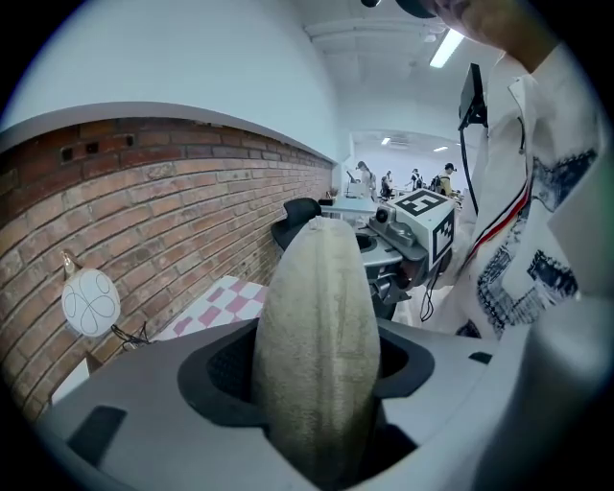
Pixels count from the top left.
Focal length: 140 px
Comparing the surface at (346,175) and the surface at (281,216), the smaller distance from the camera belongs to the surface at (281,216).
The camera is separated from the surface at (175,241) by 16.5 inches.
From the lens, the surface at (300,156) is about 50.8 inches away.
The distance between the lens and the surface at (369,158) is 144.9 inches.
